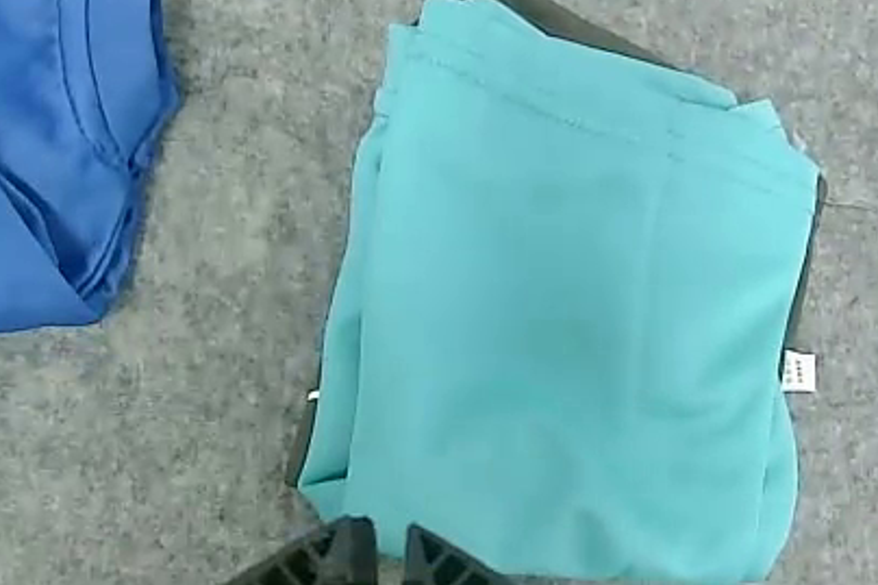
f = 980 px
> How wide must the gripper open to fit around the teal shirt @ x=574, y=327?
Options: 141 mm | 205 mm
141 mm
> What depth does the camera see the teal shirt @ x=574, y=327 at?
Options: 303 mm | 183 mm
303 mm
